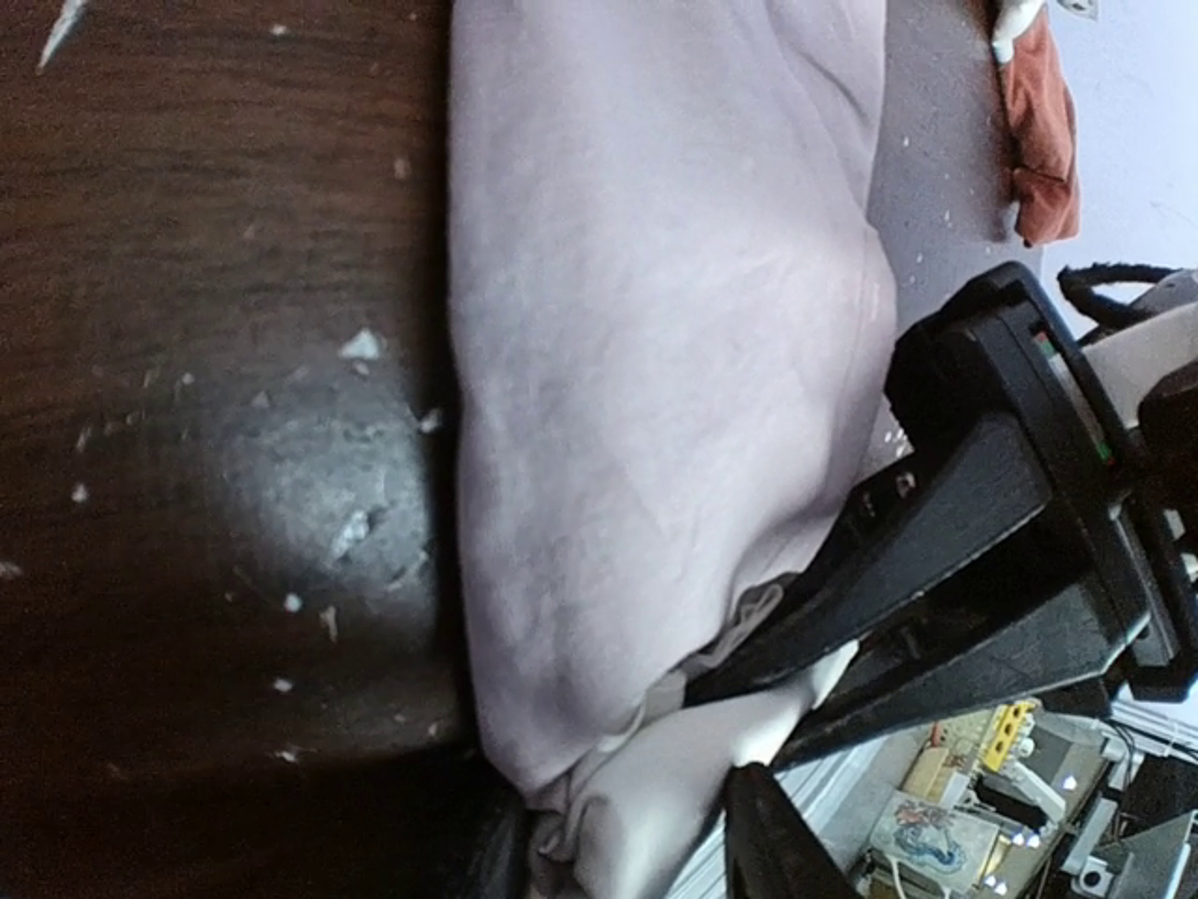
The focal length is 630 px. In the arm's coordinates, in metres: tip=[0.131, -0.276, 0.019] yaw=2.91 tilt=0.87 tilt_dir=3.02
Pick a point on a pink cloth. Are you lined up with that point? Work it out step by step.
Pink cloth: pixel (637, 373)
Spot straight below the gripper: (622, 789)
Error right in the image ~ 0.006 m
Error up in the image ~ 0.066 m
Image right, in the arm's axes = (cos(yaw), sin(yaw)) = (cos(2.91), sin(2.91)) = (-0.973, 0.230)
Image up, in the arm's axes = (-sin(yaw), cos(yaw)) = (-0.230, -0.973)
Move = error right * image right + error up * image up = 0.006 * (-0.973, 0.230) + 0.066 * (-0.230, -0.973) = (-0.021, -0.063) m
New position = tip + move = (0.131, -0.276) + (-0.021, -0.063) = (0.110, -0.339) m
Distance to move = sqrt((-0.021)**2 + (-0.063)**2) = 0.066 m
Lined up (within 0.02 m)? 0.066 >= 0.02, so no
